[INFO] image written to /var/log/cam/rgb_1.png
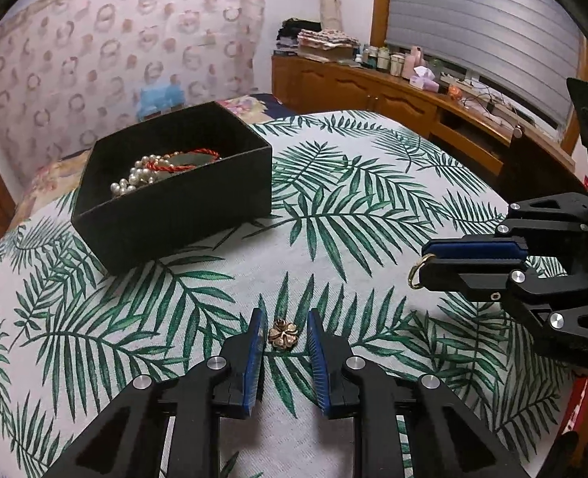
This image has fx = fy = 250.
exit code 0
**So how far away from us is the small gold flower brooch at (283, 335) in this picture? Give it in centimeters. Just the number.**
12.2

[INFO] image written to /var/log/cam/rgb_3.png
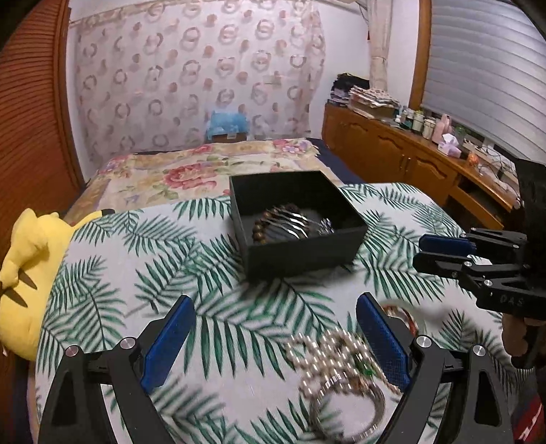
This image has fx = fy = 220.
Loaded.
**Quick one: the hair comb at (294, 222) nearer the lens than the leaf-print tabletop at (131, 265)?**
Nope

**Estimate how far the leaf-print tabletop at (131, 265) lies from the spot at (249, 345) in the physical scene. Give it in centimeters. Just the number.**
16.8

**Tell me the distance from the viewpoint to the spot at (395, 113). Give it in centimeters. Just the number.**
153.0

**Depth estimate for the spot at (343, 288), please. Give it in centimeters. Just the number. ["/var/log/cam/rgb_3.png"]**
22.3

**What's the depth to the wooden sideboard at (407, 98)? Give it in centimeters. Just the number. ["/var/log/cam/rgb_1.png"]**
103.6

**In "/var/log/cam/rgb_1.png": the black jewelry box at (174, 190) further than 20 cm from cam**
Nope

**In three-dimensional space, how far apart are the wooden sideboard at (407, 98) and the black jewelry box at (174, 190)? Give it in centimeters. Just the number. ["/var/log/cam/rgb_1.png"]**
132.8

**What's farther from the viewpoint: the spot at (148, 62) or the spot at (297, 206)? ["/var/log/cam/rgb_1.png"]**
spot at (148, 62)

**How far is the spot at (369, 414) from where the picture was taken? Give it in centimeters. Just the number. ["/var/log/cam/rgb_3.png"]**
11.7

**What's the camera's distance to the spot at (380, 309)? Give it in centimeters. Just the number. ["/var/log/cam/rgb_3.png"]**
9.1

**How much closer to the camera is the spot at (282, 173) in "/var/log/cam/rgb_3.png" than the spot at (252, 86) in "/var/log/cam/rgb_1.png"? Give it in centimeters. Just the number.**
154.3

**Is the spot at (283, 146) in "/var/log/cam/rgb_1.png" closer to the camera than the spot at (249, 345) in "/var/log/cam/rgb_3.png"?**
Nope

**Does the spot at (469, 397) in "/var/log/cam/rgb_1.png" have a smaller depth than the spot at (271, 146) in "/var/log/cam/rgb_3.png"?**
Yep

